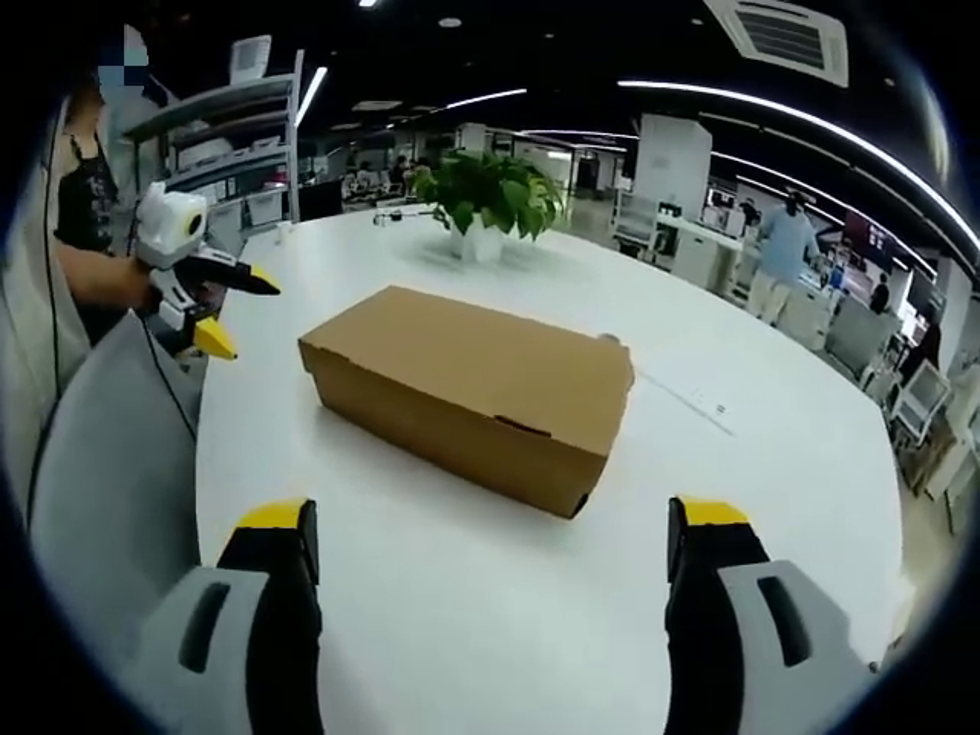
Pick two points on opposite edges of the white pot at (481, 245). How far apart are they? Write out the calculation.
Actual size ≈ 12.9 cm
Opposite edges: (452, 239), (503, 239)
Size in the image = 503 - 452 = 51 px
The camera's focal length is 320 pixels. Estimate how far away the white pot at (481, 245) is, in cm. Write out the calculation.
Distance = focal length × actual size / size in the image = 320 × 12.9 / 51 = 80.9 cm
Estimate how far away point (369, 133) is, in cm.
501.9
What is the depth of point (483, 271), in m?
0.73
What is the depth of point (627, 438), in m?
0.32
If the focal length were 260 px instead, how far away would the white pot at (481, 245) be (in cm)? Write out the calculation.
Distance = focal length × actual size / size in the image = 260 × 12.9 / 51 = 65.8 cm
